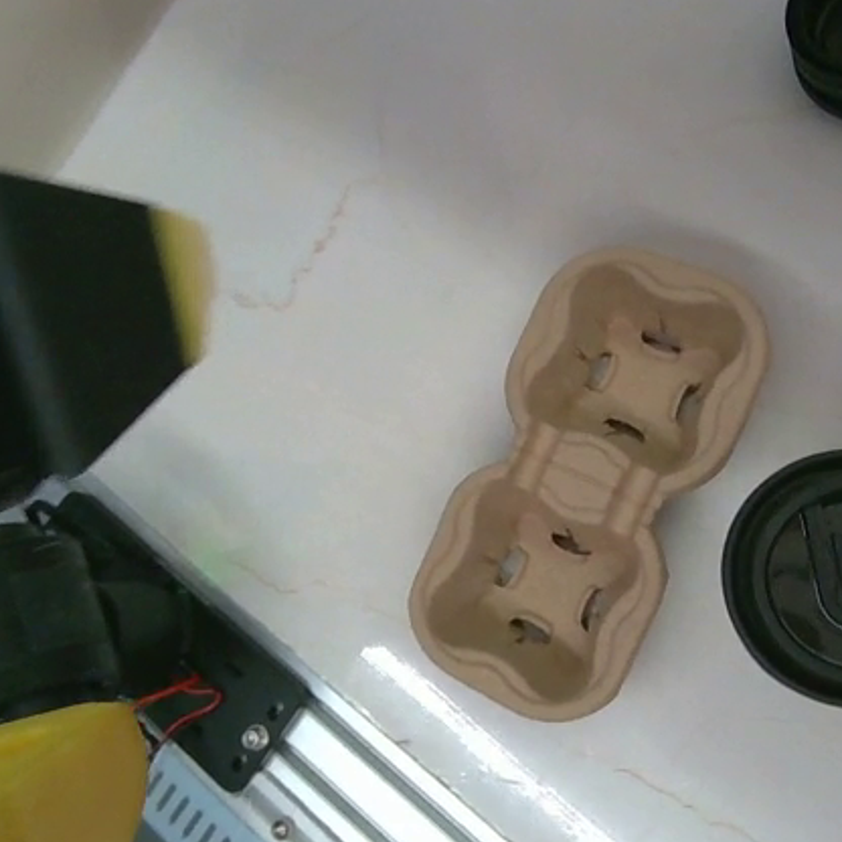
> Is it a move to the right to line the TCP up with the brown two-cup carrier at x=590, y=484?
yes
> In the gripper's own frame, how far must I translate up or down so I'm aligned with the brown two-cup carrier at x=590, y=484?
0.094 m down
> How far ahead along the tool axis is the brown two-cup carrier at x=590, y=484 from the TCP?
0.241 m
